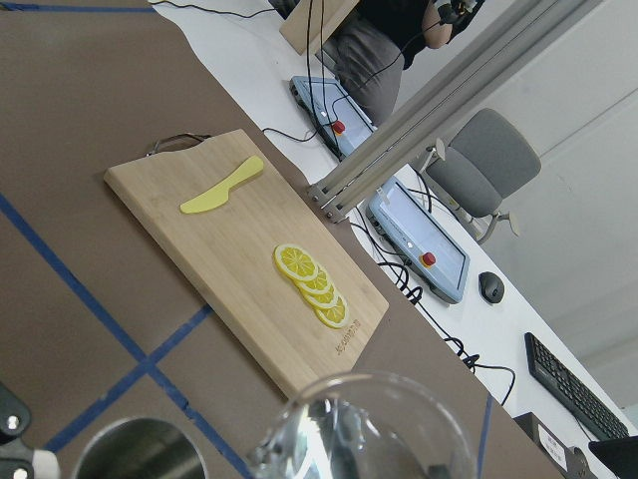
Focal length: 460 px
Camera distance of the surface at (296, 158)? It's 96cm away.
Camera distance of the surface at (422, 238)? It's 107cm away.
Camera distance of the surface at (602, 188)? It's 231cm away.
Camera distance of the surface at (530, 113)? It's 229cm away.
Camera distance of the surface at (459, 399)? It's 68cm away.
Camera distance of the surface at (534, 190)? It's 243cm away.
